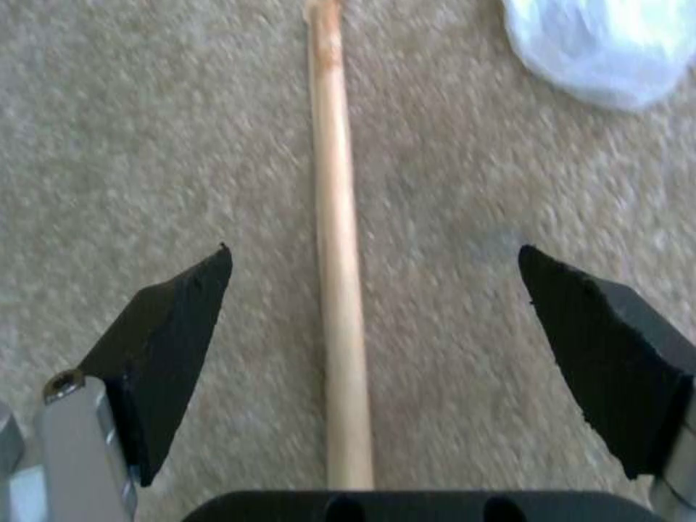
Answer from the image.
Operator: What's the distance from my viewpoint to point (609, 370)? Tell me briefly.
Robot: About 8.5 cm from the camera.
Operator: what depth is point (647, 327) at
Tell me briefly.
Robot: 8.0 cm.
Operator: How far does point (531, 237) lie from the point of view of this shot? Tell me briefly.
Robot: I'd say 15.1 cm.
Operator: need distance point (415, 482) to point (634, 341)
Tell me briefly.
Robot: Straight line: 8.7 cm.
